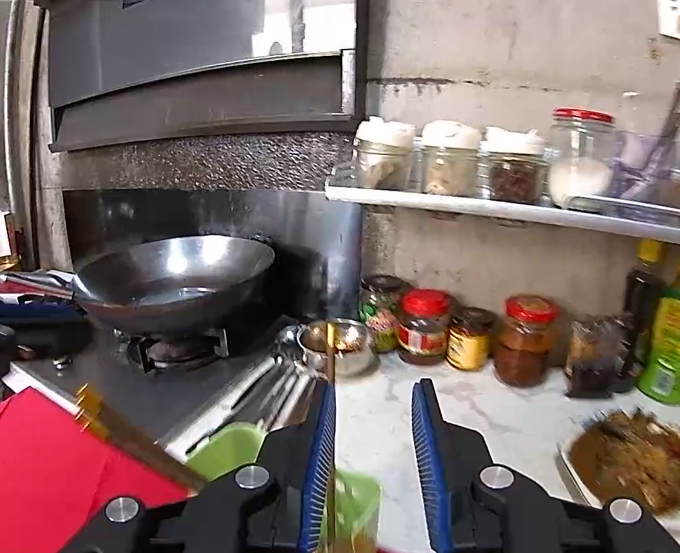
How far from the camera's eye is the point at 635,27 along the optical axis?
456 mm

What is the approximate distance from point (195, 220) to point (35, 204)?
2.559 ft

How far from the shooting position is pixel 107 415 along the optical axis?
228 millimetres

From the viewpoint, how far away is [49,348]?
15.4 cm

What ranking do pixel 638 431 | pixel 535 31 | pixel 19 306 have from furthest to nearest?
pixel 535 31 > pixel 638 431 > pixel 19 306

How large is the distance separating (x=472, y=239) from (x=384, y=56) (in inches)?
13.20

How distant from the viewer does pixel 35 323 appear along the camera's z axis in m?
0.153

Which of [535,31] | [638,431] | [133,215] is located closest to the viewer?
[638,431]

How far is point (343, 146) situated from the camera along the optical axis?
0.711 metres

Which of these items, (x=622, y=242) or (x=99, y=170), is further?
(x=99, y=170)

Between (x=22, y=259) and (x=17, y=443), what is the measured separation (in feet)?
3.084

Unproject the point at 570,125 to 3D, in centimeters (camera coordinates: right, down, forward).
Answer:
(29.6, -20.0, 47.7)

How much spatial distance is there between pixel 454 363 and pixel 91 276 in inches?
25.67

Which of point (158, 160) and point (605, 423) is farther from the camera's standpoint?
point (158, 160)

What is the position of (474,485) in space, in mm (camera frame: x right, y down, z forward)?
(25, 39, 72)

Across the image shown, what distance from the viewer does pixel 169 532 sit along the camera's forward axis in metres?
0.064

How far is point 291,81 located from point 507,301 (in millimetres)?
506

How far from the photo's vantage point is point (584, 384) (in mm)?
574

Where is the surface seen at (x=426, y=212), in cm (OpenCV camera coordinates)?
(14.2, -10.5, 69.3)

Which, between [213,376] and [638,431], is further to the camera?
[213,376]

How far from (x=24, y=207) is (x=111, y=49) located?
69.2cm

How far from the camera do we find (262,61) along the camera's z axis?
26.19 inches

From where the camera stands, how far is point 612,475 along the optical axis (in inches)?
15.02
